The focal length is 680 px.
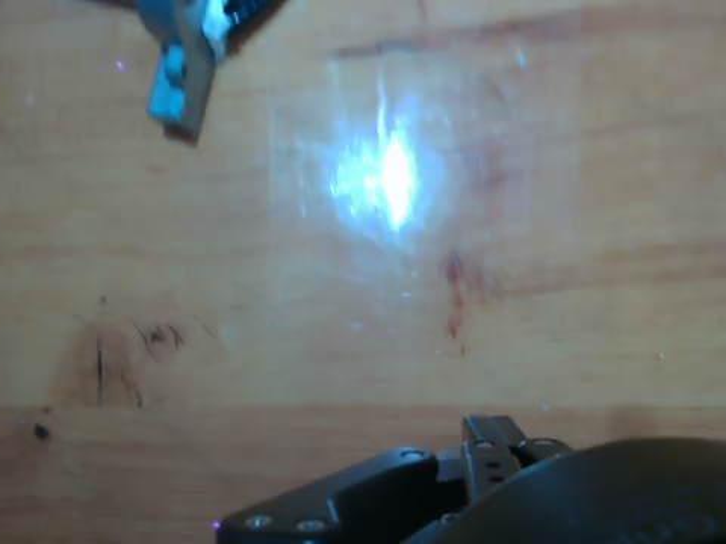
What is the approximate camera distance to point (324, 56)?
41.6cm

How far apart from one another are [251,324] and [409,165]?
134mm

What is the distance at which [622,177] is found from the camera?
40.3cm

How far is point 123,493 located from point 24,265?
15.0 cm

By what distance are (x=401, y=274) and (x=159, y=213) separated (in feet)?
0.50

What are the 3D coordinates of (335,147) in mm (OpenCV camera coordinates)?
(-17, -75, 413)

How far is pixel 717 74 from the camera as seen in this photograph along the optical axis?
40.3cm

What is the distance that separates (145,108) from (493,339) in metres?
0.25

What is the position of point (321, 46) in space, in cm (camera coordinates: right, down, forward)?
(-2.5, -13.7, 41.7)

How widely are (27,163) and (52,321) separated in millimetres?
98

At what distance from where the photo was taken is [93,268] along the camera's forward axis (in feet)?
1.37

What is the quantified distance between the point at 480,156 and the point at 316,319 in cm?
13.8

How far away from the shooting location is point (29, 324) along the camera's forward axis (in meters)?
0.42

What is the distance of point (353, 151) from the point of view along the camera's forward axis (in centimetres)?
41.3

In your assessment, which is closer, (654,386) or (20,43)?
(654,386)

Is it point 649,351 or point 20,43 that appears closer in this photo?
point 649,351

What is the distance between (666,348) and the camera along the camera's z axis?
397 millimetres

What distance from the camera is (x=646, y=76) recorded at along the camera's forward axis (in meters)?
0.41

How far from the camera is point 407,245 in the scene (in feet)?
1.34

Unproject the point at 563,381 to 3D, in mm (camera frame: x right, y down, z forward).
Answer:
(118, 64, 400)
